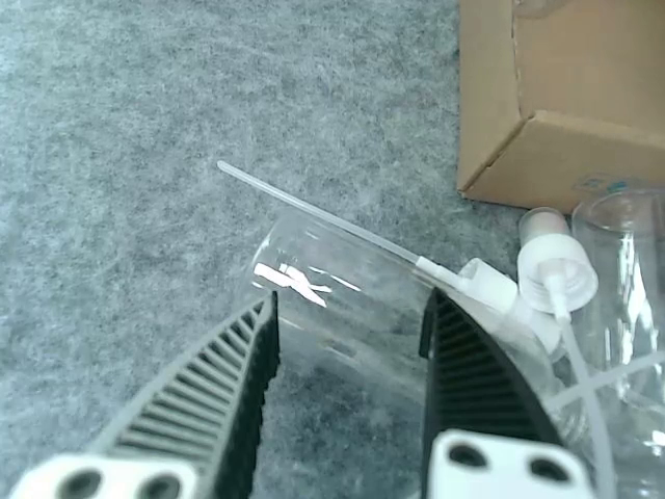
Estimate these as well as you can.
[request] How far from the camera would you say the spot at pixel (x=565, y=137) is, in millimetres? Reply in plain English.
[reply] The depth of the spot at pixel (x=565, y=137) is 163 mm.
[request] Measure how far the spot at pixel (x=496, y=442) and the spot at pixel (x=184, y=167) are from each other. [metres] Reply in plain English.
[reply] Taking depth into account, the spot at pixel (x=496, y=442) and the spot at pixel (x=184, y=167) are 0.164 m apart.
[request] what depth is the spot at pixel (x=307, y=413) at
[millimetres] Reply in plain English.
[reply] In camera coordinates, the spot at pixel (x=307, y=413) has a depth of 167 mm.
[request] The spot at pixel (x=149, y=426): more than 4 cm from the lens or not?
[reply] yes
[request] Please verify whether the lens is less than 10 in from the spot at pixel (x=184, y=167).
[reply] yes
